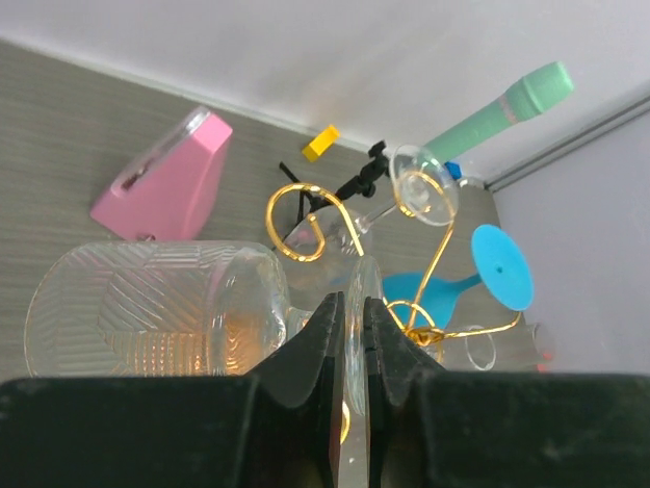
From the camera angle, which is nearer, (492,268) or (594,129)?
(492,268)

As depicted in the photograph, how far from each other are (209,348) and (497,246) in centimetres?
27.0

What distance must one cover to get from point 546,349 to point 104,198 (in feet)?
2.913

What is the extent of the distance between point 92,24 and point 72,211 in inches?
9.15

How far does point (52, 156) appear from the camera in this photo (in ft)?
1.729

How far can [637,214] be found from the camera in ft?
2.692

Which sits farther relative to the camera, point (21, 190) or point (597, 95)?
point (597, 95)

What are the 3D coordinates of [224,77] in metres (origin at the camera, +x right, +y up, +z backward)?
(-0.145, 0.242, -0.667)

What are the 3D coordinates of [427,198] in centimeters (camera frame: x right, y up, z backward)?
(7.7, 3.4, -33.1)

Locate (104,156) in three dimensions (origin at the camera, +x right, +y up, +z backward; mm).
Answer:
(-264, 105, -561)

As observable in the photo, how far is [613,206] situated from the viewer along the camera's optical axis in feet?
2.813

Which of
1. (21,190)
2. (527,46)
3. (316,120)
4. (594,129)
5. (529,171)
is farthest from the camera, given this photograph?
(529,171)

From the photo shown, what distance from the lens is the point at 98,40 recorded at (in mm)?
581

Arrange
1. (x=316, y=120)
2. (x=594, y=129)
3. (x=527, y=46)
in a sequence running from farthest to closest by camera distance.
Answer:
(x=594, y=129), (x=316, y=120), (x=527, y=46)

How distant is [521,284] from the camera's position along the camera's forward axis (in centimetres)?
36.2

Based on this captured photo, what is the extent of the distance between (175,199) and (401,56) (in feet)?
1.337

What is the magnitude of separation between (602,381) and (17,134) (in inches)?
24.19

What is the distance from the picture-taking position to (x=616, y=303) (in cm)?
83.5

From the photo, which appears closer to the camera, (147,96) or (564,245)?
(147,96)

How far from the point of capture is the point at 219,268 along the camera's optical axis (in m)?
0.177

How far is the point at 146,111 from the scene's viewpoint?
61.5 cm

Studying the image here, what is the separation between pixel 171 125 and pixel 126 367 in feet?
1.718

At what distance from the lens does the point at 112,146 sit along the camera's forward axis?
57.1 cm
